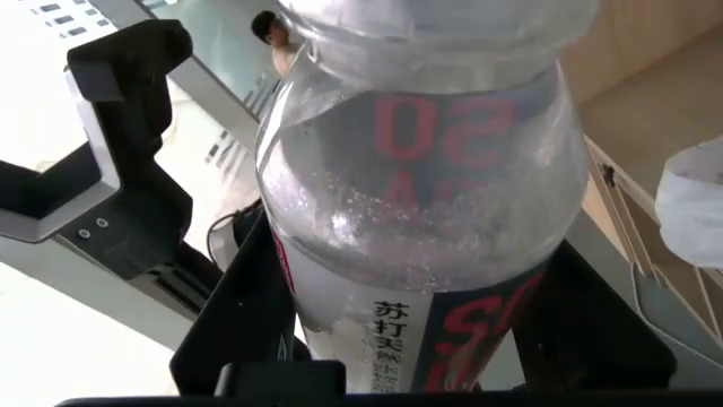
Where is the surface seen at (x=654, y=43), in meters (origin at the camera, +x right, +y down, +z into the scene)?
(0.596, -0.320, 0.742)

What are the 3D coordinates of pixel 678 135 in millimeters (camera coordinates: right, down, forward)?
(561, -117, 645)

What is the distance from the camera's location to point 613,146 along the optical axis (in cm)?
72.3

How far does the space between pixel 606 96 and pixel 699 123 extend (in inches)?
8.15

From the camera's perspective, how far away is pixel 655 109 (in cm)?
71.4

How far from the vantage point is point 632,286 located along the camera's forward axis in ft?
3.85

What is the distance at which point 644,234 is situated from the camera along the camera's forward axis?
969mm

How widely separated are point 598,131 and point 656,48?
19.8 centimetres

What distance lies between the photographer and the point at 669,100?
27.80 inches

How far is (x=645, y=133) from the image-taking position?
69.3 cm

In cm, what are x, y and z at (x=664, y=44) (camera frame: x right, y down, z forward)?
(61.6, -31.8, 74.2)

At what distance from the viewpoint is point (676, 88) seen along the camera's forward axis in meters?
0.71

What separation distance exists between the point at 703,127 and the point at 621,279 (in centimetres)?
75.3

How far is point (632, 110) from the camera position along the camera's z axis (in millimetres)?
750

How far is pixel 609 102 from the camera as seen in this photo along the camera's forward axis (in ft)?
2.65
